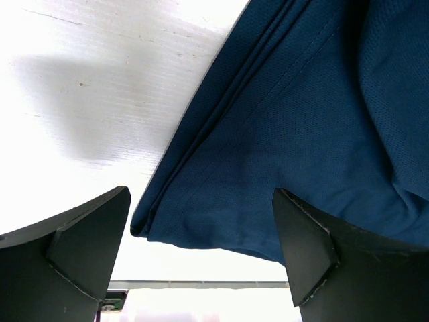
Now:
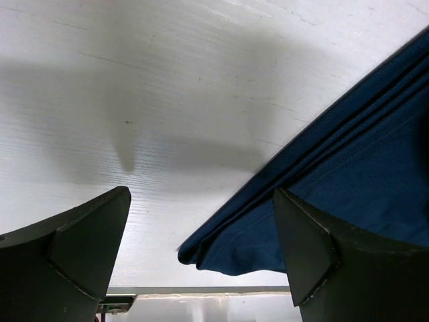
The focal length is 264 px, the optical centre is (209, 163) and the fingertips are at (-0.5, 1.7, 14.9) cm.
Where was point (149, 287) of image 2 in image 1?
[137, 281]
